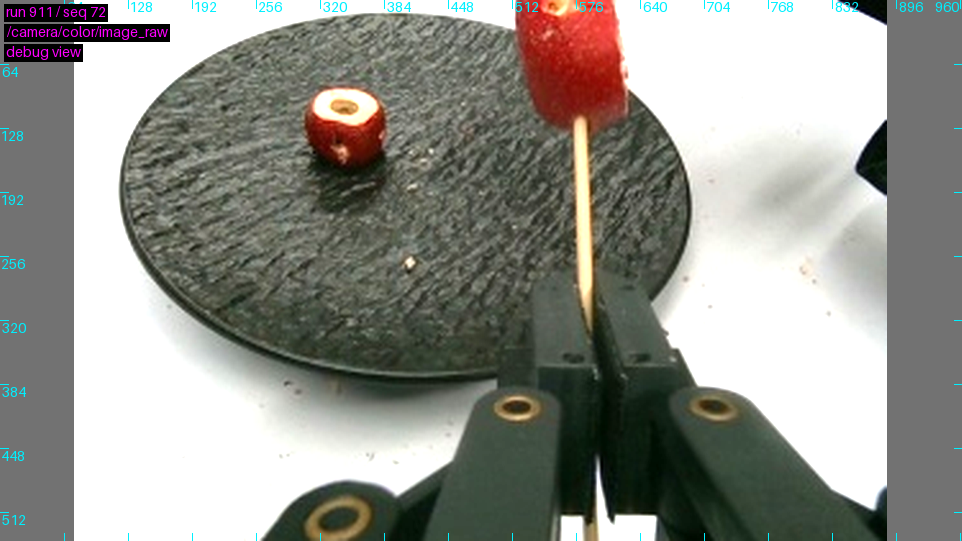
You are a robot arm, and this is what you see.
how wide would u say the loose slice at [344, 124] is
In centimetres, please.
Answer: 2.9
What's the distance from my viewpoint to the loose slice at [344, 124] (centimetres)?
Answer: 20.9
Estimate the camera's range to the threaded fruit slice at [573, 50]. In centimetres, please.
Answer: 9.0
